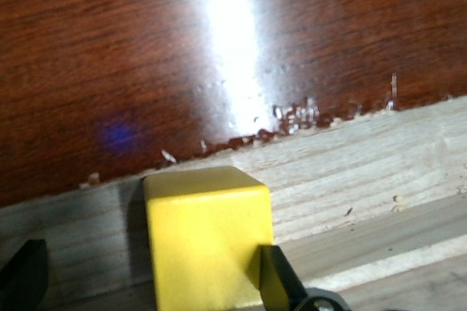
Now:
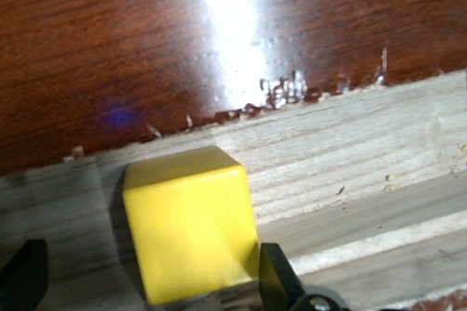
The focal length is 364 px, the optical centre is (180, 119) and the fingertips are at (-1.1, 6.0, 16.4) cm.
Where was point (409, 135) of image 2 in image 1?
[415, 155]
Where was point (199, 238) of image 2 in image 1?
[217, 254]
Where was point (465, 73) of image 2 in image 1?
out of view
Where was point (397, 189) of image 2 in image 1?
[405, 210]
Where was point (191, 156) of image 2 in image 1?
[213, 174]
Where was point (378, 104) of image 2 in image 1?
[383, 125]
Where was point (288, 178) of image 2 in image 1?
[296, 199]
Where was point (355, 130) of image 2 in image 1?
[362, 151]
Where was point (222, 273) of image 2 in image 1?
[237, 293]
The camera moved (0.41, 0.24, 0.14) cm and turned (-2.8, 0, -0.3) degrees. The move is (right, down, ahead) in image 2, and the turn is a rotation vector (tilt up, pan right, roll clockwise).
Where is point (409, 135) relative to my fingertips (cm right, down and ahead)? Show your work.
In image 1: (415, 155)
Lens distortion: small
With the camera's turn undone = (415, 155) rotated by (2.8, 0, 0.3) degrees = (414, 138)
Disparity in x = 414 - 409 = 5 px, too small to triangulate
Depth by eye ~ 20.4 cm
Right of the camera ~ 13.0 cm
Down from the camera ~ 0.9 cm
Offset = (right, down, depth) - fingertips = (13.0, 0.9, 20.4) - (-1.1, 6.0, 16.4) = (14.1, -5.1, 4.0) cm
Is that point where the fingertips would close? no
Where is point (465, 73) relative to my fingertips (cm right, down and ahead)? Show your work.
In image 1: out of view, so can't triangulate
Depth by eye ~ 20.5 cm
Right of the camera ~ 16.3 cm
Down from the camera ~ -2.6 cm
Offset = (right, down, depth) - fingertips = (16.3, -2.6, 20.5) - (-1.1, 6.0, 16.4) = (17.4, -8.6, 4.1) cm
Is that point where the fingertips would close? no
